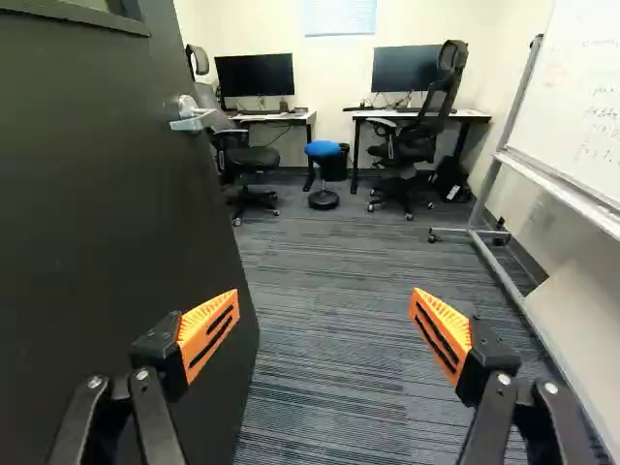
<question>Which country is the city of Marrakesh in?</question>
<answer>Morocco</answer>
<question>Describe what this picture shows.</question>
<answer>A gripper with two orange fingers is at the doorway of a small carpeted office with two desks, monitors, office chairs, a blue stool and a whiteboard on a stand.</answer>
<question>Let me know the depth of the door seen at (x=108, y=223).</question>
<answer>~0.32 m</answer>
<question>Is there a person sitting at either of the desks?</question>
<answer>No, nobody is sitting at the desks.</answer>
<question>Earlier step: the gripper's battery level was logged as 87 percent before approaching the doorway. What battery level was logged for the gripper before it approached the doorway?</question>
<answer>The logged battery level was 87 percent.</answer>
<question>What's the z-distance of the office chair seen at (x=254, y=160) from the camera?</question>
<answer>~1.86 m</answer>
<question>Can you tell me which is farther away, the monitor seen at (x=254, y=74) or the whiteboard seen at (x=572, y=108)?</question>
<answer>The monitor</answer>
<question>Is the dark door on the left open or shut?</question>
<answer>Open</answer>
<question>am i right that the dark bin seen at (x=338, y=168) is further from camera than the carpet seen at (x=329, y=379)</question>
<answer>Yes</answer>
